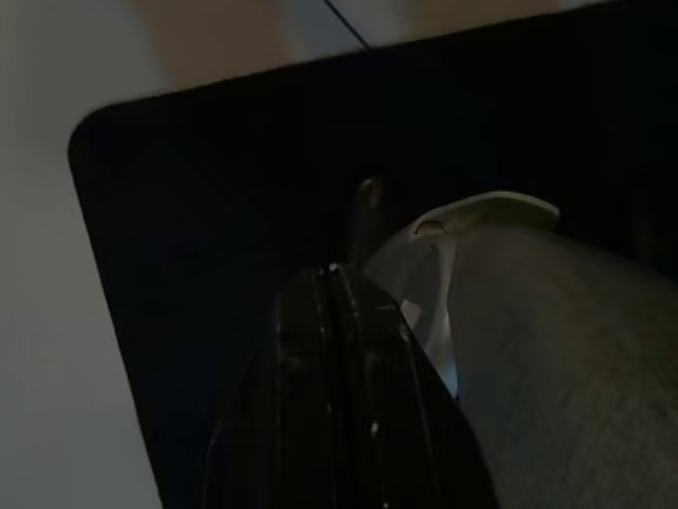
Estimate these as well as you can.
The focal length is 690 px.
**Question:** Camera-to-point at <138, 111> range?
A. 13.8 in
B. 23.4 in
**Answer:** B

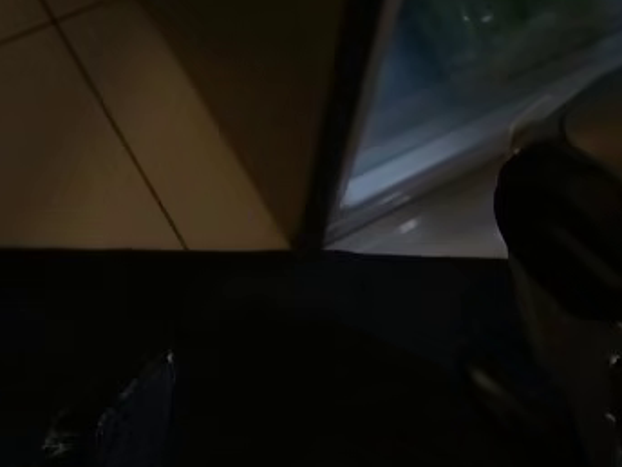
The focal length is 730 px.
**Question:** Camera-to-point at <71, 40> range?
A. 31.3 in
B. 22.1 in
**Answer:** A

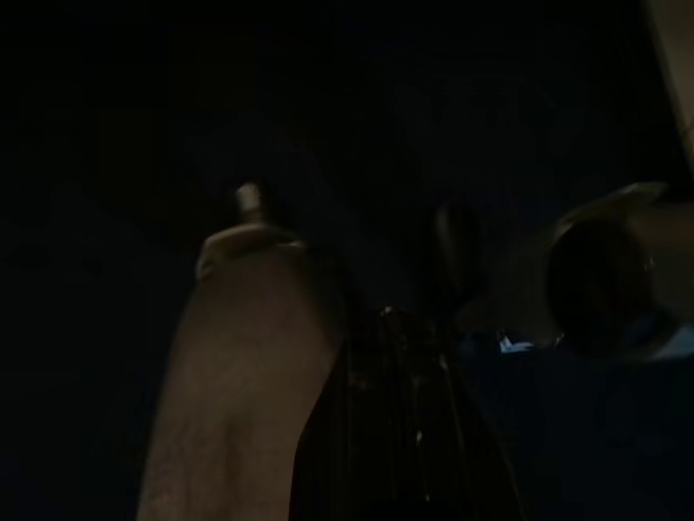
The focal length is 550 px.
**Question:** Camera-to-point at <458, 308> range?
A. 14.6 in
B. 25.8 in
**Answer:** B

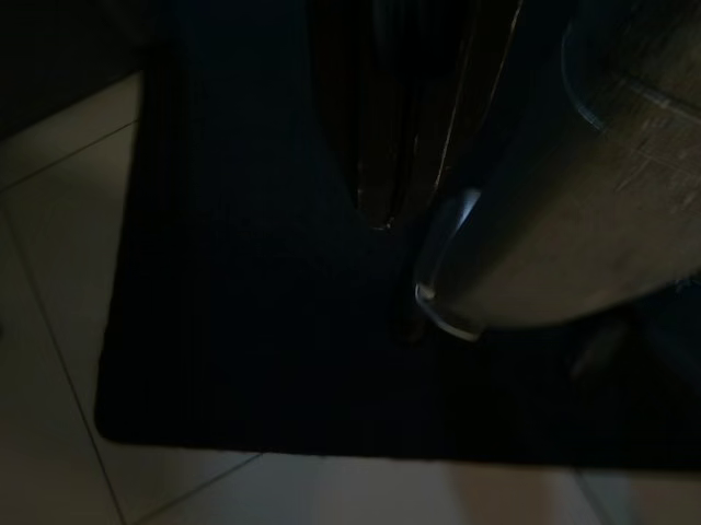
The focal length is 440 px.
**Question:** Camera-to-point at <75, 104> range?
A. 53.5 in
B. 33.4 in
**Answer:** B

